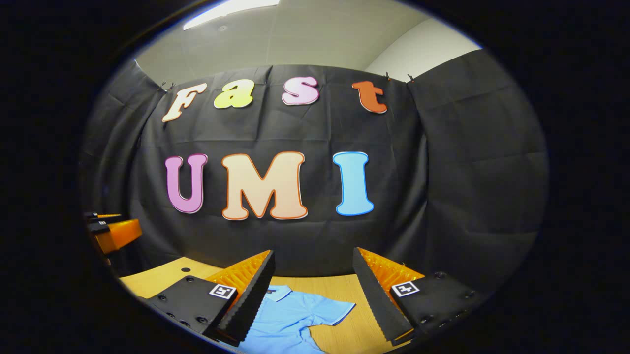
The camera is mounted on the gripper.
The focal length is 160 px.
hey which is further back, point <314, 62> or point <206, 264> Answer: point <314, 62>
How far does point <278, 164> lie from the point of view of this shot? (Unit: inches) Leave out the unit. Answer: 24.6
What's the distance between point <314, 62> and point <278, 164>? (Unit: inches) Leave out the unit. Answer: 83.0
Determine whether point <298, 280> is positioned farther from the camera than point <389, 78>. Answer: Nope.
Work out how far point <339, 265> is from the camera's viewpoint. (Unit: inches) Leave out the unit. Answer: 23.2
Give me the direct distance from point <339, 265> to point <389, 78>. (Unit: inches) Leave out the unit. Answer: 57.2
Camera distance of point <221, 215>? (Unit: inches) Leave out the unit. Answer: 22.4
